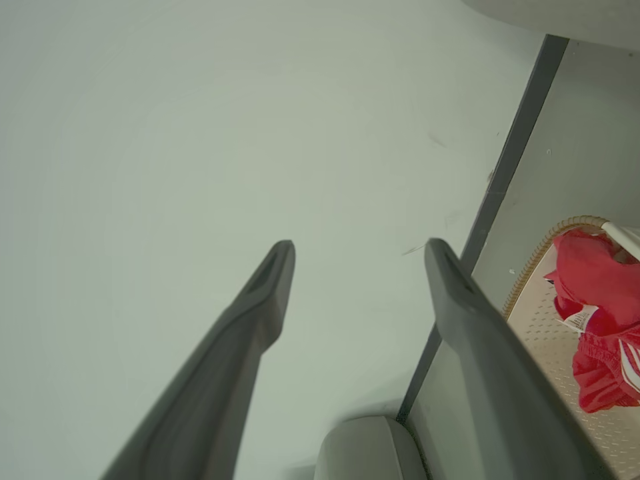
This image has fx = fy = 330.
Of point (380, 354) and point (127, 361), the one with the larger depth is point (380, 354).
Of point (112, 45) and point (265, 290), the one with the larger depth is point (112, 45).
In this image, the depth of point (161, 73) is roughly 18.0 in.
